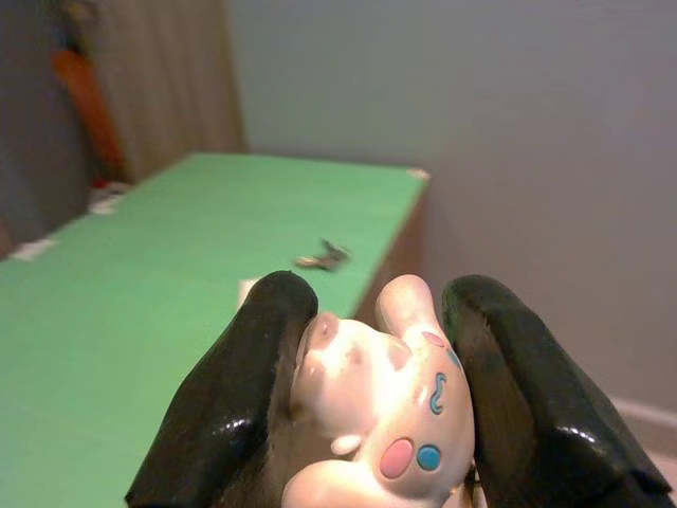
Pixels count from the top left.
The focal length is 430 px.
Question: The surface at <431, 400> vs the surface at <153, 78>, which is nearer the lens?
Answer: surface at <431, 400>

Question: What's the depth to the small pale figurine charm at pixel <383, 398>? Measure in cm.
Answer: 7.4

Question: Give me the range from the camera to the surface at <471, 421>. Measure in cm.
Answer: 7.5

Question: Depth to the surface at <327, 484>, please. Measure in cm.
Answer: 6.7

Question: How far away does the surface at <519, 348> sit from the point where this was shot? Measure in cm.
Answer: 6.6

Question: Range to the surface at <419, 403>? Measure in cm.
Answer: 7.1

